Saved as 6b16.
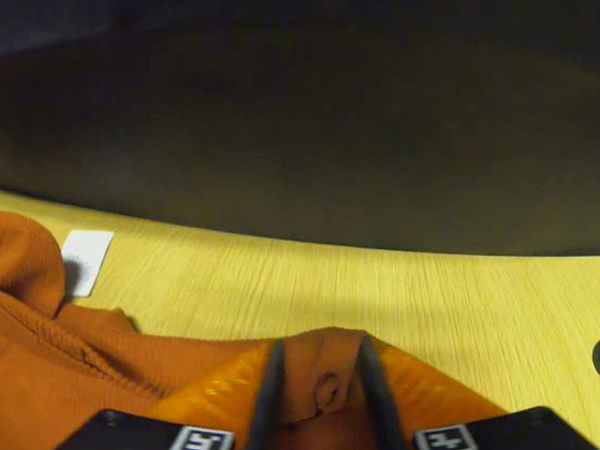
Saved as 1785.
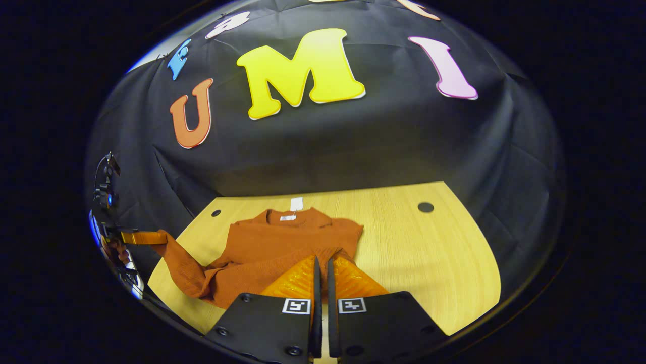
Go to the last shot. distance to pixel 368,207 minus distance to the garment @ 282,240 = 88 mm
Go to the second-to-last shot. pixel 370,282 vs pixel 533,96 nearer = pixel 533,96
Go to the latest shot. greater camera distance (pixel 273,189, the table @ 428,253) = pixel 273,189
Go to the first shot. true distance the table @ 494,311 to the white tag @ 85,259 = 335 mm
